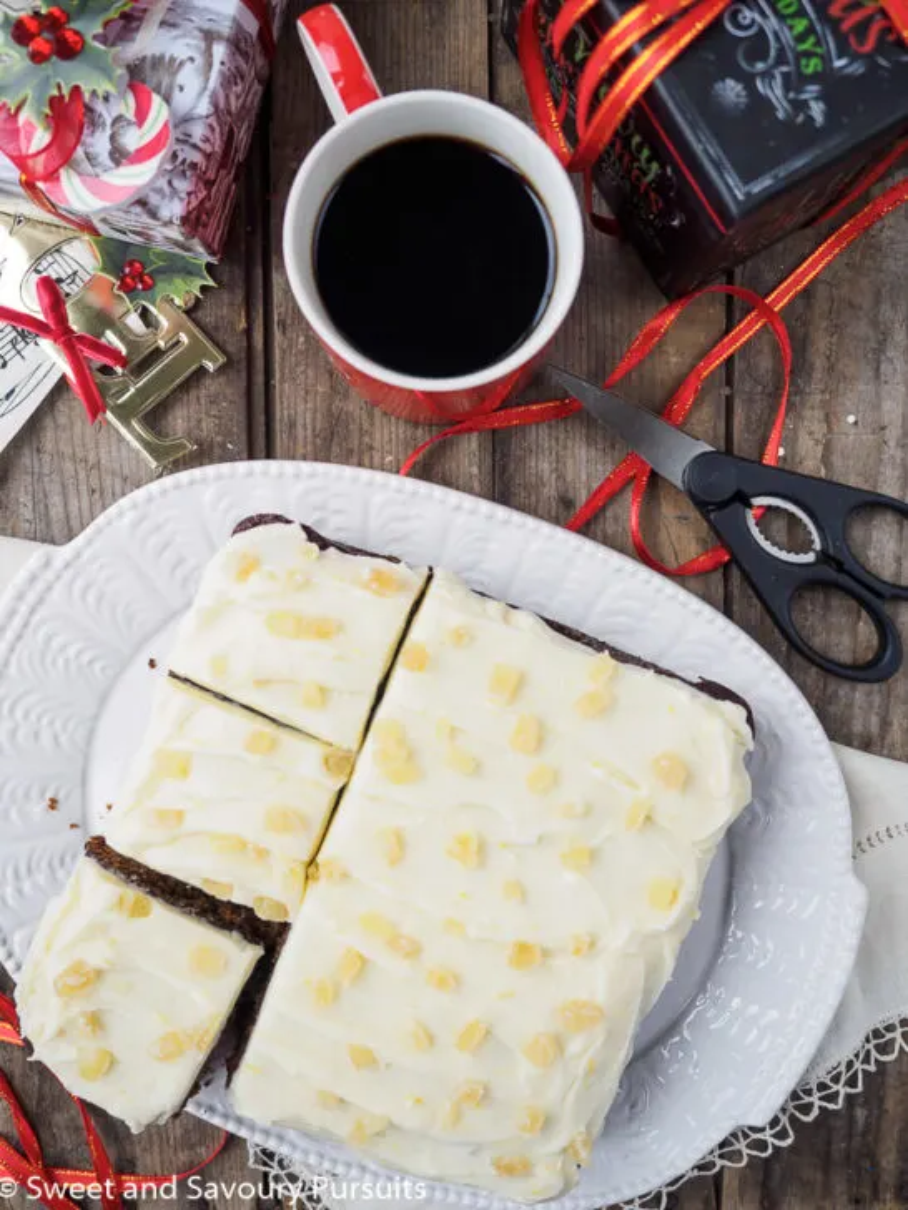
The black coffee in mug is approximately 80 millimeters in width.
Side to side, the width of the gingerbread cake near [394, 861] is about 204 millimeters.
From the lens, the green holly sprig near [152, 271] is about 539 millimeters away.
